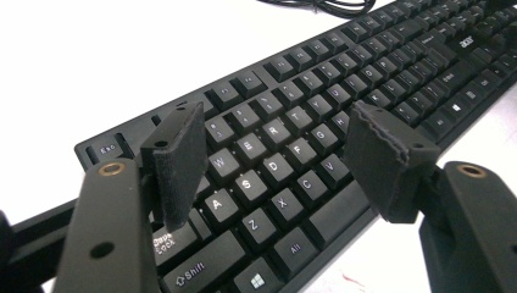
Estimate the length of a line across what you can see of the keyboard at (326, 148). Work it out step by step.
True size ≈ 13.3 cm
Endpoints: (282, 51), (363, 229)
Size in pixels = √((363 - 282)² + (229 - 51)²) = 196 px
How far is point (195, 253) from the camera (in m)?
0.13
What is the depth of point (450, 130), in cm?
18.6
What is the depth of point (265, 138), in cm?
16.0
